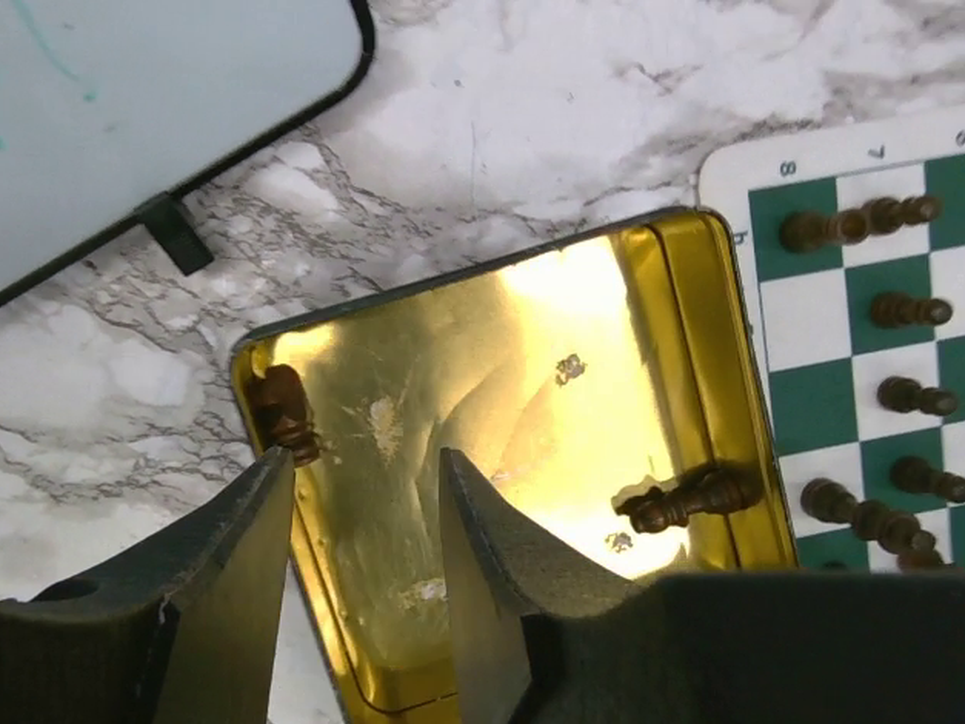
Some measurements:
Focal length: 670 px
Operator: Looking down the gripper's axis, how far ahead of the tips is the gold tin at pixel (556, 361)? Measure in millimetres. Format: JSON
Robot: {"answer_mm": 92}
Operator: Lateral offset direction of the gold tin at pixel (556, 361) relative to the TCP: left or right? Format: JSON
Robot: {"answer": "right"}
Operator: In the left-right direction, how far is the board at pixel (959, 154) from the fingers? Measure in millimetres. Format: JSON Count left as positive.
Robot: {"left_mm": -231}
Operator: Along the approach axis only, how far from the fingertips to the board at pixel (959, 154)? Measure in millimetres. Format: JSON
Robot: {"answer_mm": 152}
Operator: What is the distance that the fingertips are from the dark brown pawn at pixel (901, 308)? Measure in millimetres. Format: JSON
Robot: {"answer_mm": 241}
